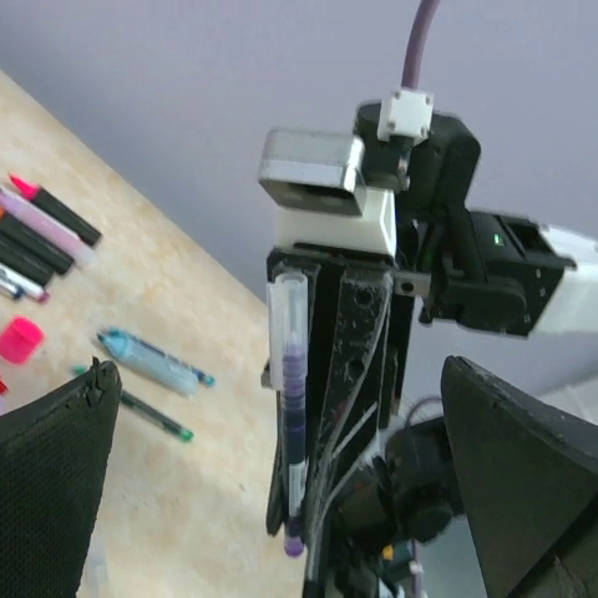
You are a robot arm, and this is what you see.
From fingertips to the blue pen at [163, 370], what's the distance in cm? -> 35.6 cm
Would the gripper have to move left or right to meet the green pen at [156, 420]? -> left
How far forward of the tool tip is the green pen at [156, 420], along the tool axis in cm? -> 13.5 cm
